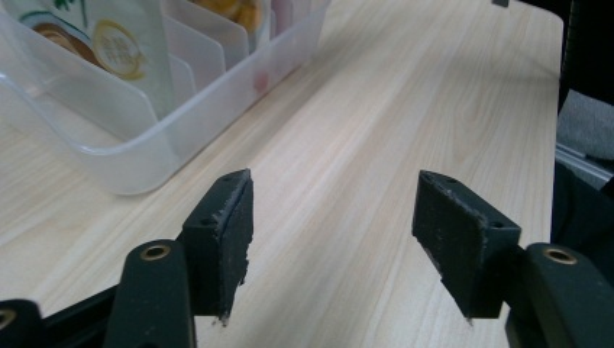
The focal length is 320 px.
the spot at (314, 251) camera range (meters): 0.18
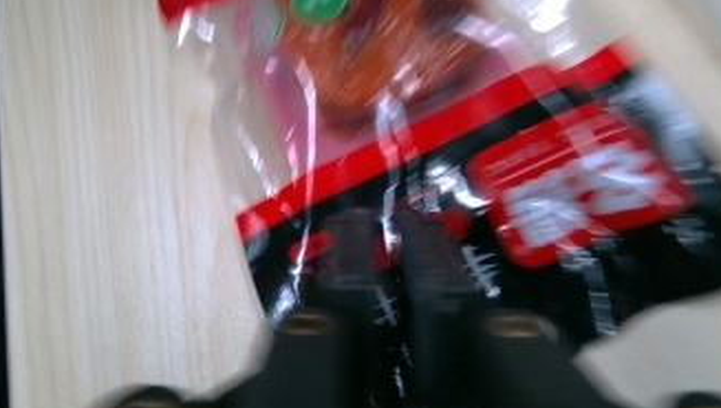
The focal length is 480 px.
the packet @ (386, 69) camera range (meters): 0.15
